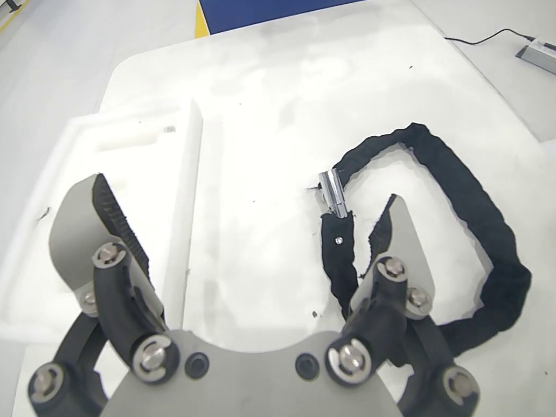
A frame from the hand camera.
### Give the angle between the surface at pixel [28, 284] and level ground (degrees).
9

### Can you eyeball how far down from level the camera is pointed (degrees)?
62

